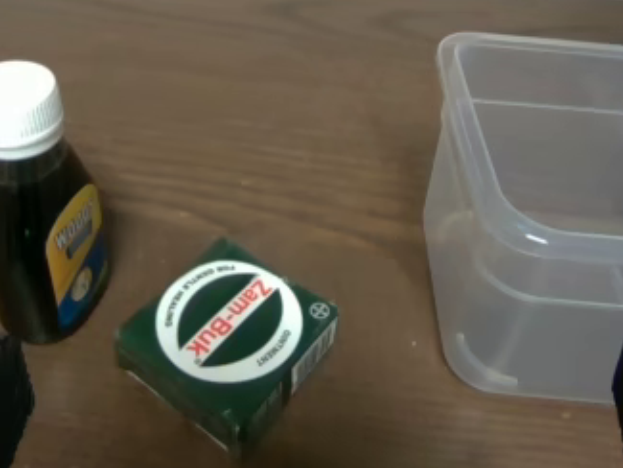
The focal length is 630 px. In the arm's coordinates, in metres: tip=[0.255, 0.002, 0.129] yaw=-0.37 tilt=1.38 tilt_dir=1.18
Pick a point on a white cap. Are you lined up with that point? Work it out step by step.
White cap: pixel (6, 94)
Going straight down, the gripper lands: below the image
Offset right in the image ≈ -0.094 m
Offset up in the image ≈ 0.114 m
Image right, in the arm's axes = (cos(yaw), sin(yaw)) = (cos(-0.37), sin(-0.37)) = (0.932, -0.362)
Image up, in the arm's axes = (-sin(yaw), cos(yaw)) = (0.362, 0.932)
Move = offset right × image right + offset up × image up = -0.094 × (0.932, -0.362) + 0.114 × (0.362, 0.932) = (-0.046, 0.140) m
Target = tip + move = (0.255, 0.002) + (-0.046, 0.140) = (0.209, 0.142) m
Length of the move = √((-0.046)² + 0.140²) = 0.147 m
Lined up (within 0.02 m)? 0.147 ≥ 0.02, so no
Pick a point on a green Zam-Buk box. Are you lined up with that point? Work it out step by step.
Green Zam-Buk box: pixel (223, 344)
Going straight down, the gripper lands: below the image
Offset right in the image ≈ -0.018 m
Offset up in the image ≈ 0.083 m
Image right, in the arm's axes = (cos(yaw), sin(yaw)) = (cos(-0.37), sin(-0.37)) = (0.932, -0.362)
Image up, in the arm's axes = (-sin(yaw), cos(yaw)) = (0.362, 0.932)
Move = offset right × image right + offset up × image up = -0.018 × (0.932, -0.362) + 0.083 × (0.362, 0.932) = (0.013, 0.084) m
Target = tip + move = (0.255, 0.002) + (0.013, 0.084) = (0.268, 0.086) m
Length of the move = √(0.013² + 0.084²) = 0.085 m
Lined up (within 0.02 m)? 0.085 ≥ 0.02, so no
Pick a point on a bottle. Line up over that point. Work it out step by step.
Bottle: pixel (37, 211)
Going straight down, the gripper lands: below the image
Offset right in the image ≈ -0.086 m
Offset up in the image ≈ 0.101 m
Image right, in the arm's axes = (cos(yaw), sin(yaw)) = (cos(-0.37), sin(-0.37)) = (0.932, -0.362)
Image up, in the arm's axes = (-sin(yaw), cos(yaw)) = (0.362, 0.932)
Move = offset right × image right + offset up × image up = -0.086 × (0.932, -0.362) + 0.101 × (0.362, 0.932) = (-0.044, 0.125) m
Target = tip + move = (0.255, 0.002) + (-0.044, 0.125) = (0.211, 0.127) m
Length of the move = √((-0.044)² + 0.125²) = 0.133 m
Lined up before the move (within 0.02 m)? 0.133 ≥ 0.02, so no
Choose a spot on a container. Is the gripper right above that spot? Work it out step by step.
Container: pixel (591, 125)
Going straight down, the gripper lands: below the image
Offset right in the image ≈ 0.151 m
Offset up in the image ≈ 0.197 m
Image right, in the arm's axes = (cos(yaw), sin(yaw)) = (cos(-0.37), sin(-0.37)) = (0.932, -0.362)
Image up, in the arm's axes = (-sin(yaw), cos(yaw)) = (0.362, 0.932)
Move = offset right × image right + offset up × image up = 0.151 × (0.932, -0.362) + 0.197 × (0.362, 0.932) = (0.212, 0.129) m
Target = tip + move = (0.255, 0.002) + (0.212, 0.129) = (0.467, 0.131) m
Length of the move = √(0.212² + 0.129²) = 0.248 m
Lined up (within 0.02 m)? 0.248 ≥ 0.02, so no
